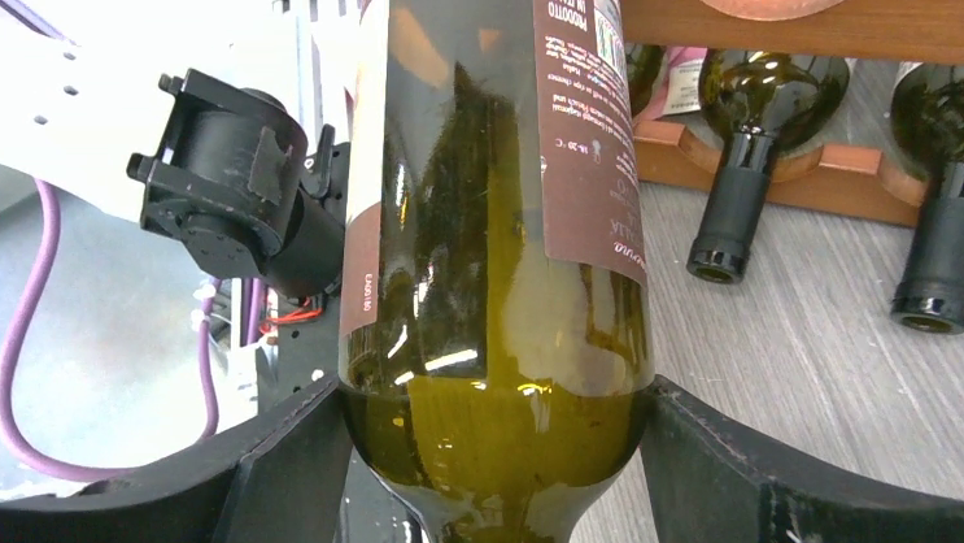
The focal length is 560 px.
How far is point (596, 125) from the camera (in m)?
0.122
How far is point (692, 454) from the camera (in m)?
0.103
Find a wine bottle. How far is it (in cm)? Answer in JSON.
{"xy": [498, 368], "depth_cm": 10.3}
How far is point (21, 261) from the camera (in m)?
0.520
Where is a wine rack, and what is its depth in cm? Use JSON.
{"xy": [842, 179], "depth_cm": 27.9}
